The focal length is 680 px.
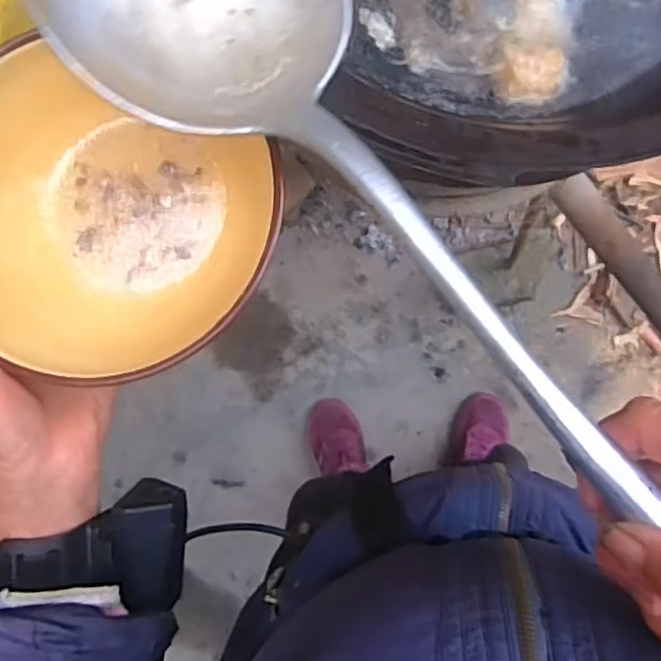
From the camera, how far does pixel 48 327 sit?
0.363m

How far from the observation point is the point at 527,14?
1.405ft

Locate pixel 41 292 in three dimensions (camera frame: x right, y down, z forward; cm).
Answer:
(-15.7, -2.2, 37.4)

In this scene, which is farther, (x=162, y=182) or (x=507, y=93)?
(x=507, y=93)

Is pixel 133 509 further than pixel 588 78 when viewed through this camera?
No

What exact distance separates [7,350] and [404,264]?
3.044 feet

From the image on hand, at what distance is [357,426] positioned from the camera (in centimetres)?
121.2

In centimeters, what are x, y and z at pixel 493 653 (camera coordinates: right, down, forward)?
(5.7, 11.2, 23.9)

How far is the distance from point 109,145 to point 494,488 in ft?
0.983

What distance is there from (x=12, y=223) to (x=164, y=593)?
212 mm

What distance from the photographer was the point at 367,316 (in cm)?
119.3

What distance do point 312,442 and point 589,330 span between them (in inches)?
21.66

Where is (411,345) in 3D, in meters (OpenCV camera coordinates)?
(0.145, 0.024, 1.204)

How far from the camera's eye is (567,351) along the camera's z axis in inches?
49.88

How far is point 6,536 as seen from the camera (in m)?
0.330

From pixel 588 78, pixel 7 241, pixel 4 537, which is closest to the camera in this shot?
pixel 4 537

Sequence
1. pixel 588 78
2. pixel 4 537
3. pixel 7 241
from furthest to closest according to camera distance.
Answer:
1. pixel 588 78
2. pixel 7 241
3. pixel 4 537

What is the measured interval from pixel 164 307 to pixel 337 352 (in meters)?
0.843

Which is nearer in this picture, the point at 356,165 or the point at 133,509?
the point at 356,165

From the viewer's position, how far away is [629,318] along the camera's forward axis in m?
1.206

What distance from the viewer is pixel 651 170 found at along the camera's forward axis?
3.910ft

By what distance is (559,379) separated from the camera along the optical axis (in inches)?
50.55

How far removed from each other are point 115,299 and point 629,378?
1091 millimetres
